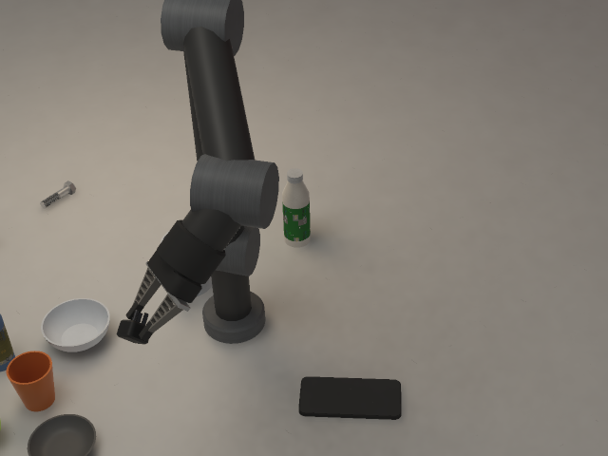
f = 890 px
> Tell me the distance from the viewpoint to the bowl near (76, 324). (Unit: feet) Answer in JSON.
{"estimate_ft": 5.1}
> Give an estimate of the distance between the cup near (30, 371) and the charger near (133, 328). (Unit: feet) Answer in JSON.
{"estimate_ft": 1.3}
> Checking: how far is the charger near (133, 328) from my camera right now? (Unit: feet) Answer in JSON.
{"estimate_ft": 3.6}
